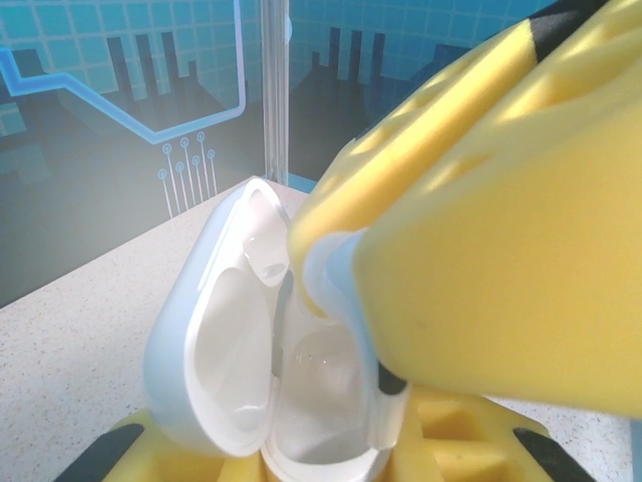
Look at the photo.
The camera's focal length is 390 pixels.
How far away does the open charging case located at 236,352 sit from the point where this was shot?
6 cm.
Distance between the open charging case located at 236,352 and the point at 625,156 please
6 cm.
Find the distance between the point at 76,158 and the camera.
53 cm.
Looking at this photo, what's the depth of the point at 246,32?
70 cm.
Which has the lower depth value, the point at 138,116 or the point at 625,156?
The point at 625,156.
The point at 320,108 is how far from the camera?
78 cm.
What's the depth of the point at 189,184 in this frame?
71 cm.
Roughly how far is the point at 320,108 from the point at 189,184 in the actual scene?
29 cm.
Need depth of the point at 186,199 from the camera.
72 cm.
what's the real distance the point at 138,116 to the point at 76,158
11 cm.
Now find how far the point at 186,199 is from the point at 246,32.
32 cm.
